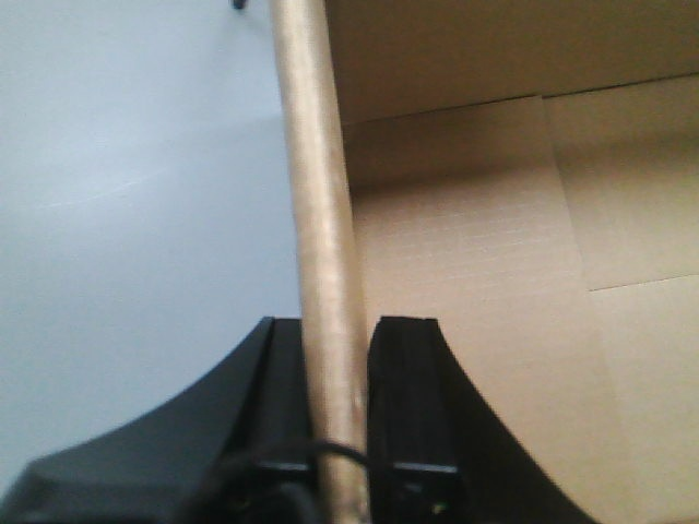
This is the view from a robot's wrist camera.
farther one between the open brown corrugated cardboard box at [471, 252] and the point at [328, 478] ... the open brown corrugated cardboard box at [471, 252]
